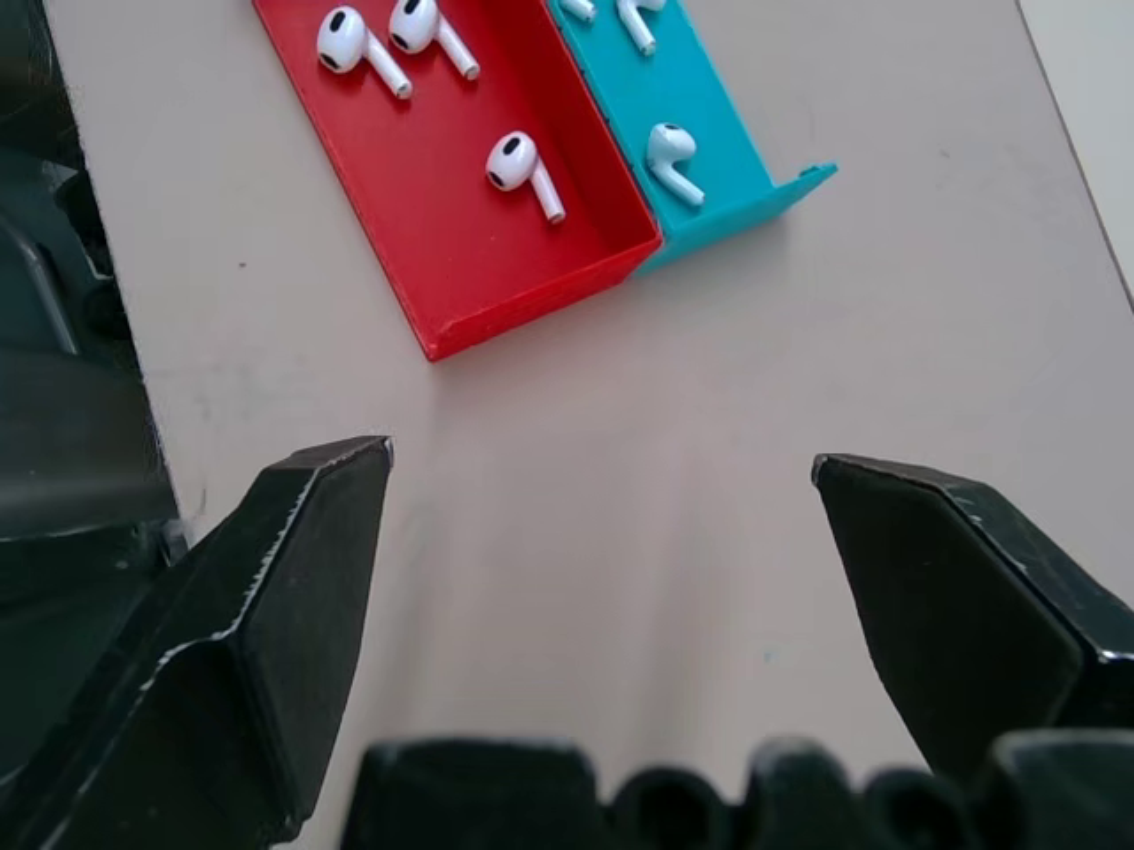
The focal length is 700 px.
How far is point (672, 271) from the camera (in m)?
0.240
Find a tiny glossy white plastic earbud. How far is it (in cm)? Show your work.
Location: (670, 146)
Edge pixels: (666, 125), (678, 196)
Size in the image = sqrt((678 - 666)**2 + (196 - 125)**2) = 72 px
True size ~ 2.4 cm
Depth = focal length * true size / size in the image = 700 * 2.4 / 72 = 23.3 cm
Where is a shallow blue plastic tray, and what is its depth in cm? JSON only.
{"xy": [675, 87], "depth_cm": 25.2}
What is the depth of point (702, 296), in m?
0.242
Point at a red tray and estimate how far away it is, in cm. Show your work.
Location: (473, 261)
Edge pixels: (345, 186), (579, 72)
Size in the image = sqrt((579 - 345)**2 + (186 - 72)**2) = 260 px
True size ~ 7.9 cm
Depth = focal length * true size / size in the image = 700 * 7.9 / 260 = 21.3 cm
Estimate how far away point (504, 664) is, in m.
0.199
